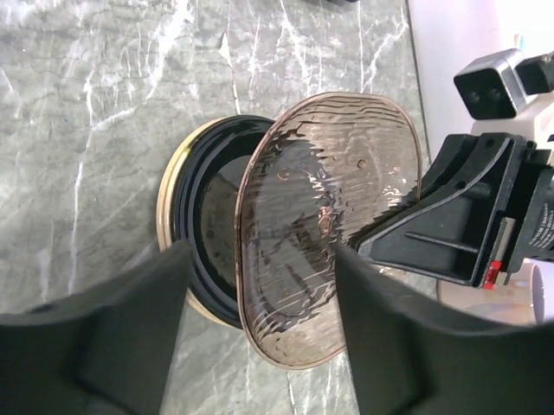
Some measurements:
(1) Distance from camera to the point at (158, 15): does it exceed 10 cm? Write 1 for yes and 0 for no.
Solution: 1
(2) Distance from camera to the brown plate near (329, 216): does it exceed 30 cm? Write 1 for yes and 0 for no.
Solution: 0
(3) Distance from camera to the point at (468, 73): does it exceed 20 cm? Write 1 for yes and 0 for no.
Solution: 1
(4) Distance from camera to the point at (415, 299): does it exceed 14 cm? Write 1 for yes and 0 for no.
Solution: 0
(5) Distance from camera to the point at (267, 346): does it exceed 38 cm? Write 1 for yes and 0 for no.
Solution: 0
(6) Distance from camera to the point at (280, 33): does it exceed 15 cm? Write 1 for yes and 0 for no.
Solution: 1
